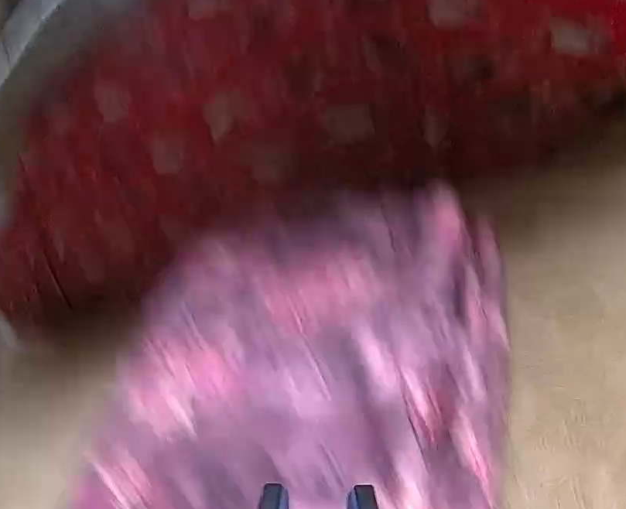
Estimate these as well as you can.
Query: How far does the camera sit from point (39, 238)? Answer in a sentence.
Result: Looking through the camera, point (39, 238) is about 0.564 meters away.
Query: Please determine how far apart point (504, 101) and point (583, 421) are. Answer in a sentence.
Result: Point (504, 101) and point (583, 421) sit about 0.275 meters from each other.
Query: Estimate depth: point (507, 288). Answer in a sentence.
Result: In this image, the depth of point (507, 288) is roughly 0.225 meters.
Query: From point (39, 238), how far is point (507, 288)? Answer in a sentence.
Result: The Euclidean distance from point (39, 238) to point (507, 288) measures 0.576 meters.
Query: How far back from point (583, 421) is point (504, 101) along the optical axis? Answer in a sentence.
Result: With point (583, 421) set to zero depth, point (504, 101) sits at 0.198 meters.
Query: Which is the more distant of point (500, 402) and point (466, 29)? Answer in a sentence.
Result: Between point (500, 402) and point (466, 29), the greater distance from the camera belongs to point (466, 29).
